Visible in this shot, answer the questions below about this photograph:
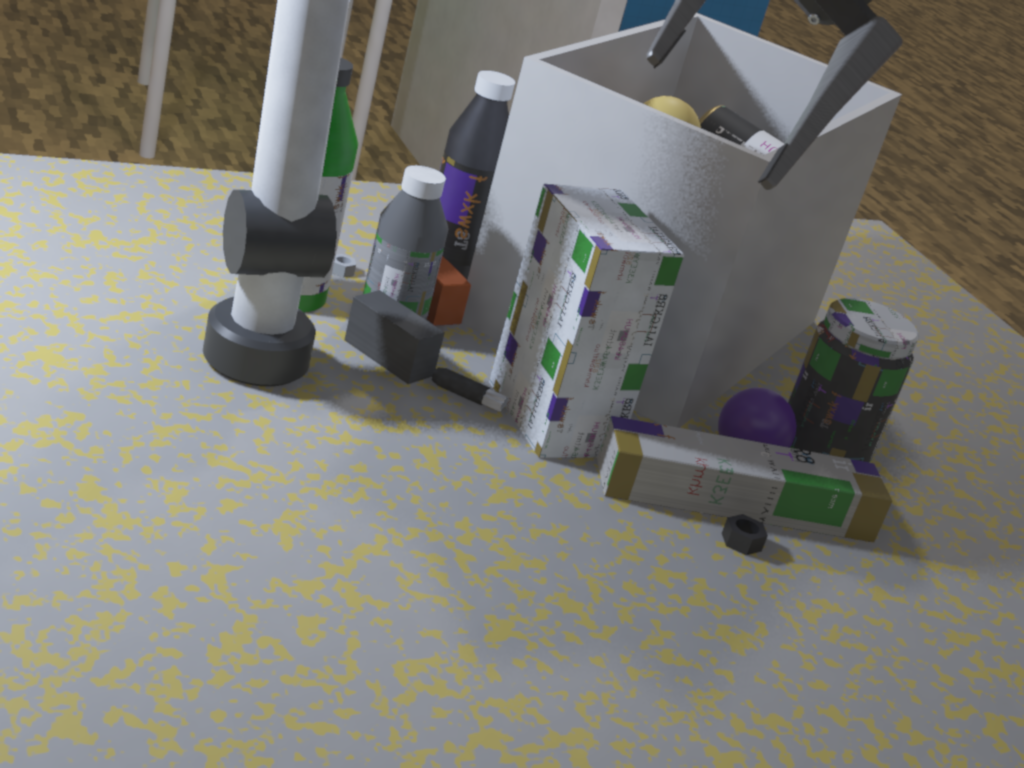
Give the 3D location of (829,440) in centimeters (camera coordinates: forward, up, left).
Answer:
(111.9, -4.2, -23.5)

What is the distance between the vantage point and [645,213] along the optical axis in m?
1.09

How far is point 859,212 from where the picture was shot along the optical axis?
3529 mm

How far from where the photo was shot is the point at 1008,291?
3316mm

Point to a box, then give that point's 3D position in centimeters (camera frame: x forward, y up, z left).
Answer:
[742,479], at (102.9, -6.5, -15.7)

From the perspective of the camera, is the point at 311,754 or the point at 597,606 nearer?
the point at 311,754

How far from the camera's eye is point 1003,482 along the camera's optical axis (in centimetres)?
119.2

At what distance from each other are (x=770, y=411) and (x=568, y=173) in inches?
8.95

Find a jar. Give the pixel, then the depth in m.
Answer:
[851, 379], 1.095 m

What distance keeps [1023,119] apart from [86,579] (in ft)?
14.20

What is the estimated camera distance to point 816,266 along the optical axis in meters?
1.29

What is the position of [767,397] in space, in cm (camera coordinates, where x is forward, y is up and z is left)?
(109.2, -1.0, -18.4)

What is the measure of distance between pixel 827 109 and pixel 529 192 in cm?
55.4

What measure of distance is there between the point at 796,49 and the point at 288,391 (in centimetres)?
395.7

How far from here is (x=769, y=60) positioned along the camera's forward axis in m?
1.31

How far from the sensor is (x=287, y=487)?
0.95 m

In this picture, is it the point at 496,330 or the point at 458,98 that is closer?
the point at 496,330

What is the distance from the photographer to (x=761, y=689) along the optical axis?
888 millimetres

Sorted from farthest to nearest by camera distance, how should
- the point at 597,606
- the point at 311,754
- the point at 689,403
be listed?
the point at 689,403
the point at 597,606
the point at 311,754
